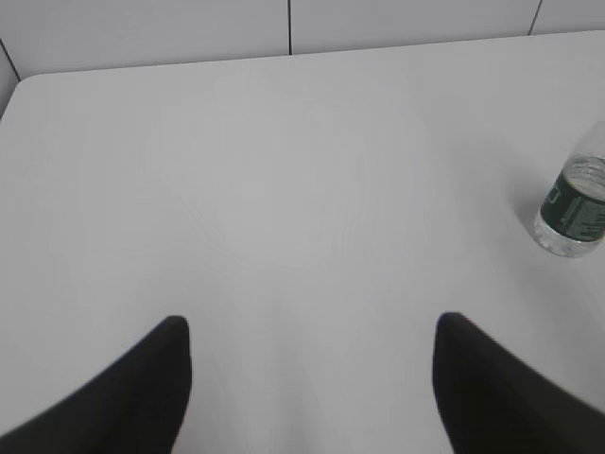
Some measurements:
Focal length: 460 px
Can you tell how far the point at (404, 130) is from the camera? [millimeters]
I'd say 553 mm.
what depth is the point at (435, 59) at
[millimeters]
It's roughly 668 mm from the lens.
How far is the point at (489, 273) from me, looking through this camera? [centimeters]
Approximately 41.0 cm.
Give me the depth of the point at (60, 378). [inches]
I'd estimate 13.5 in.
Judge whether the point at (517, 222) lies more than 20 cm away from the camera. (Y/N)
Y
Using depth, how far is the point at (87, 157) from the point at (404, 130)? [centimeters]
Roughly 36.2 cm in a straight line.
